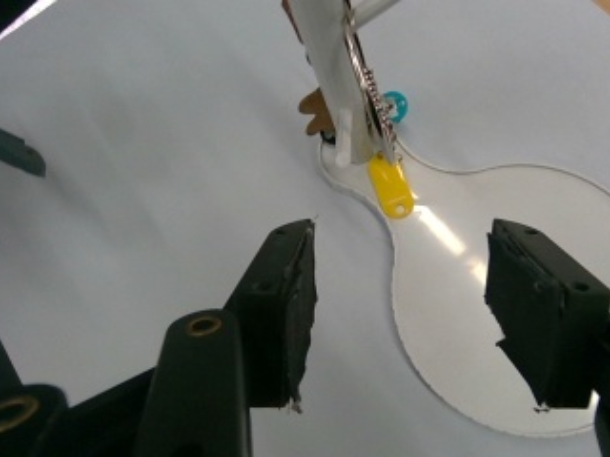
How wide should I open the fingers to get around the yellow tag?

approx. 0.8 in

Please tell me how long the yellow tag is.

approx. 1.7 in

depth of the yellow tag

approx. 10.7 in

